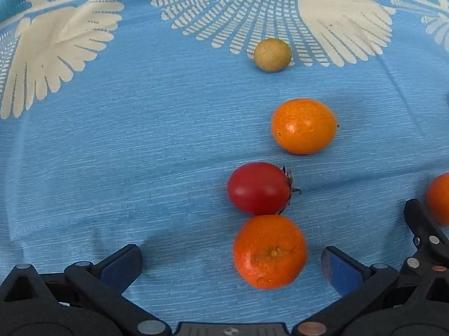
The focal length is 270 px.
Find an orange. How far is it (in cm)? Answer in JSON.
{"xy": [270, 251], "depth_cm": 12.1}
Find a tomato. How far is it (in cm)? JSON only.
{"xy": [259, 187], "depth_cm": 13.6}
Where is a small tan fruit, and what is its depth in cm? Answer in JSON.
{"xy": [272, 55], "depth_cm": 18.0}
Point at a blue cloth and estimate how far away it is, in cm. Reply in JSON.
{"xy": [94, 165], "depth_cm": 16.2}
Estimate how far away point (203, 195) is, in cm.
15.6
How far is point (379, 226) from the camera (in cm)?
14.9
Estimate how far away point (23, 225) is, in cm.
14.5
